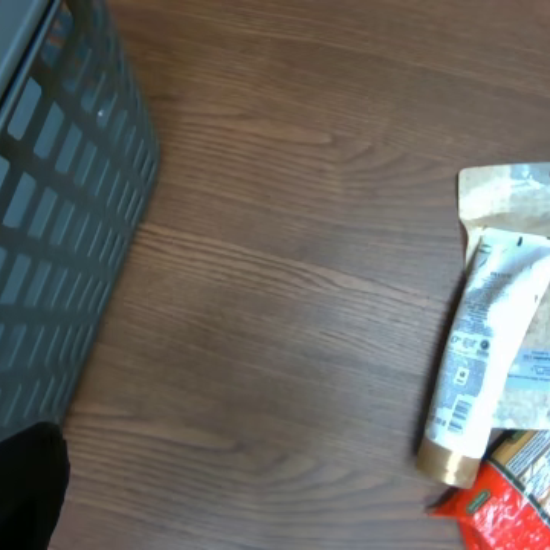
The real-world width of the white tube at (x=518, y=257) is close to 5.1 centimetres.
The longest side of the white tube at (x=518, y=257) is approximately 21.2 centimetres.
